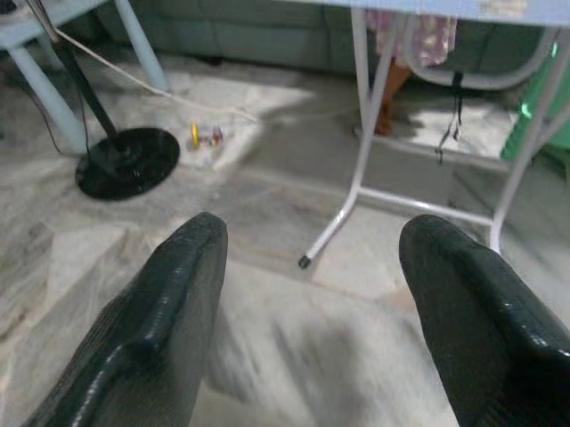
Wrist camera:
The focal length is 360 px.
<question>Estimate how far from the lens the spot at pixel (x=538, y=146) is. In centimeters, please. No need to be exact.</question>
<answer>It's about 78cm away.</answer>
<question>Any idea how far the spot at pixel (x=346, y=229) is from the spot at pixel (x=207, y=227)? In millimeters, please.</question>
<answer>roughly 959mm</answer>
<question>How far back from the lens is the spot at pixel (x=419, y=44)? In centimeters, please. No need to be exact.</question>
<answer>Approximately 86cm.</answer>
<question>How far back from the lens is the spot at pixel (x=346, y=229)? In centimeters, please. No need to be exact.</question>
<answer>103cm from the camera.</answer>
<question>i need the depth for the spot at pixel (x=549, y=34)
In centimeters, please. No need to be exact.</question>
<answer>Its depth is about 67cm.</answer>
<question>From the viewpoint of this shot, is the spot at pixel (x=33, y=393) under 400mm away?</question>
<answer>Nope.</answer>
